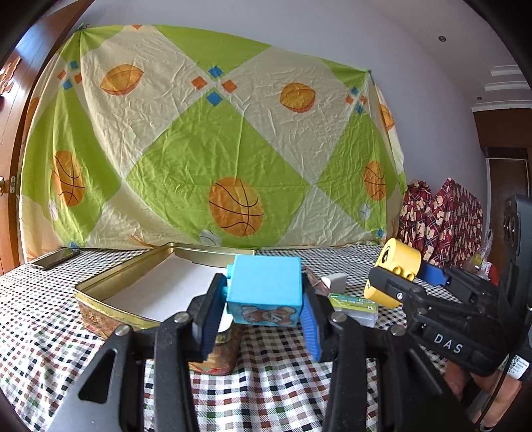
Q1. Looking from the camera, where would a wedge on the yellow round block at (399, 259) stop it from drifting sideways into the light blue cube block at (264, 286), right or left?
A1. left

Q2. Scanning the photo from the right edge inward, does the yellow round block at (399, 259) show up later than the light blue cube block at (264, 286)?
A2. no

